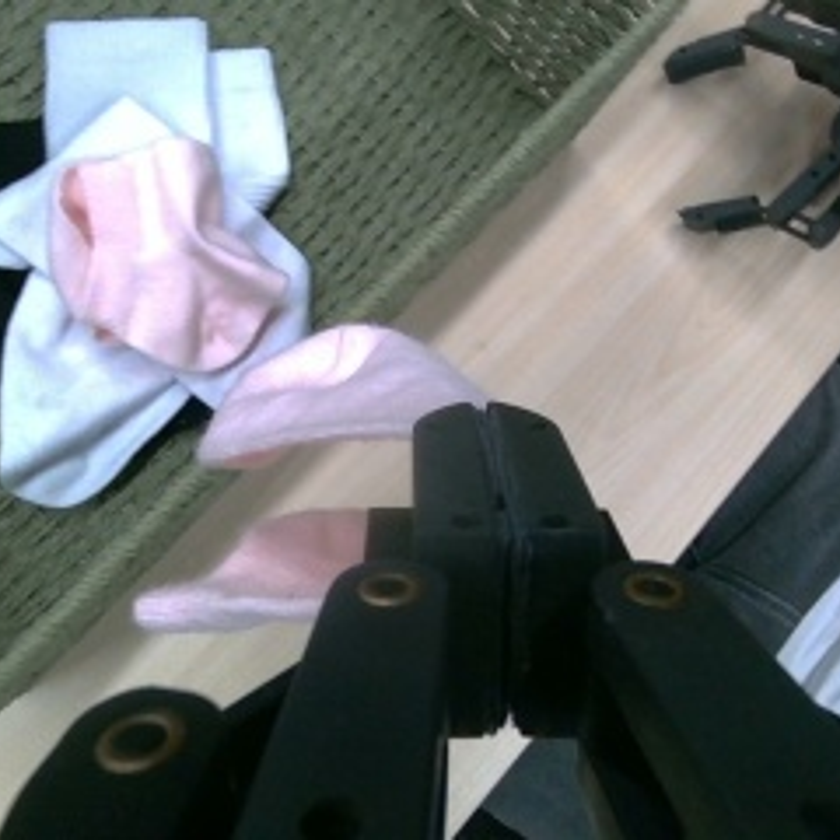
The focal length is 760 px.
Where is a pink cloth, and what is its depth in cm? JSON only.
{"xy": [166, 281], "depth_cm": 29.3}
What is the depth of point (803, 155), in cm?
43.6
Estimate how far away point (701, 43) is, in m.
0.40
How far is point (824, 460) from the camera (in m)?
0.50
